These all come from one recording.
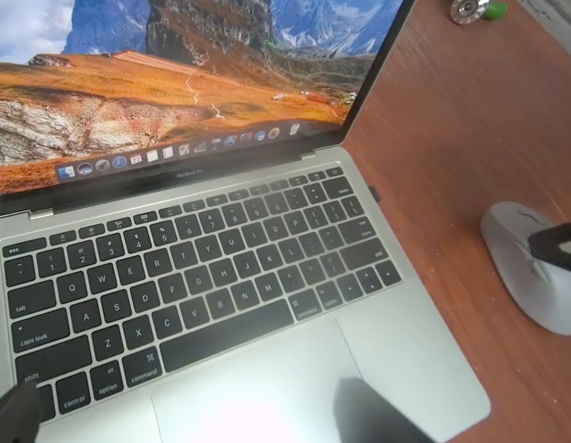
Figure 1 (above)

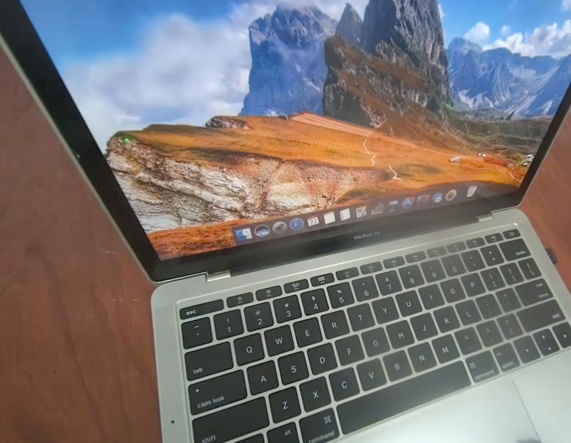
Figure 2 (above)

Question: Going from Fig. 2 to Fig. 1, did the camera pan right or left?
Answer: right

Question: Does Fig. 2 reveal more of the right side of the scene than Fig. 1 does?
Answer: no

